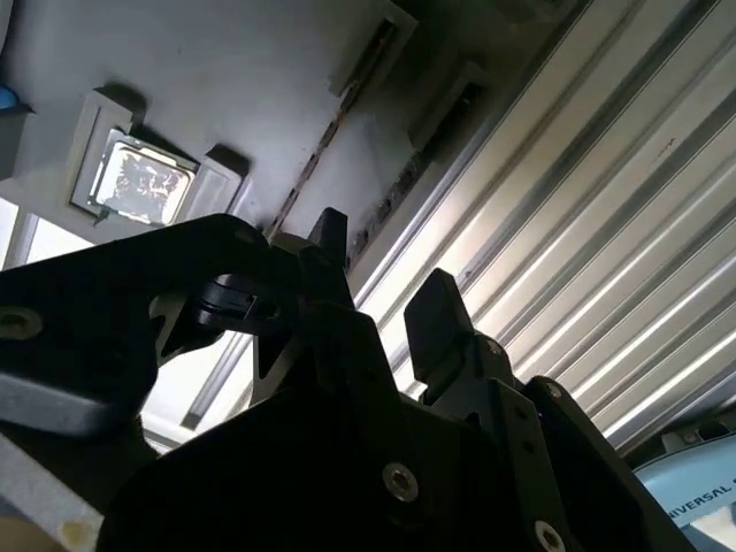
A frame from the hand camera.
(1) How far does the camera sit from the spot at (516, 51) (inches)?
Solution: 6.8 in or so.
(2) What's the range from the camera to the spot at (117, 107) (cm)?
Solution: Close to 17.4 cm.
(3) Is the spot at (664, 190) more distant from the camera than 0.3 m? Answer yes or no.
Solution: No.
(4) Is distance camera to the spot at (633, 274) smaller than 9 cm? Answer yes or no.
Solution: No.
